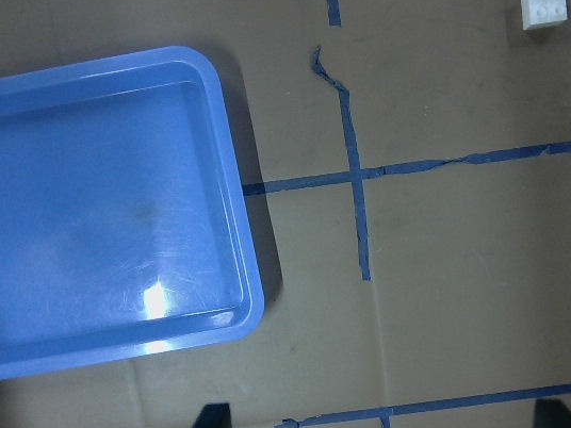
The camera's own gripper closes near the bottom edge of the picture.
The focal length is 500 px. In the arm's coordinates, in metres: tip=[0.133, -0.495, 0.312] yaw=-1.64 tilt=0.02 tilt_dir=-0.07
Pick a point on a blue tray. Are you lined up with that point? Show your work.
Blue tray: pixel (129, 259)
Where the gripper would land: (356, 264)
Error right in the picture ≈ -0.219 m
Error up in the picture ≈ 0.011 m
Picture right, in the arm's axes = (cos(yaw), sin(yaw)) = (cos(-1.64), sin(-1.64)) = (-0.069, -0.998)
Picture up, in the arm's axes = (-sin(yaw), cos(yaw)) = (0.998, -0.069)
Move = error right × picture right + error up × picture up = -0.219 × (-0.069, -0.998) + 0.011 × (0.998, -0.069) = (0.026, 0.218) m
New position = tip + move = (0.133, -0.495) + (0.026, 0.218) = (0.159, -0.277) m
Length of the move = √(0.026² + 0.218²) = 0.220 m
Lined up (within 0.02 m)? 0.220 ≥ 0.02, so no
